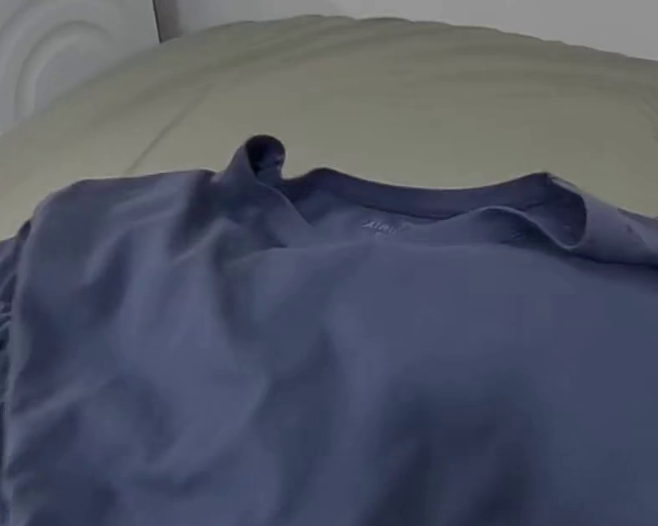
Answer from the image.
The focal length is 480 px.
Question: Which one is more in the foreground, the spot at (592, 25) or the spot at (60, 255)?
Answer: The spot at (60, 255) is nearer the lens.

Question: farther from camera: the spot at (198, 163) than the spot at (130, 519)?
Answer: yep

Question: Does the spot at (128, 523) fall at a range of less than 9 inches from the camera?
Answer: yep

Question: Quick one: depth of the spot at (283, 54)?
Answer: Its depth is about 22.1 inches.

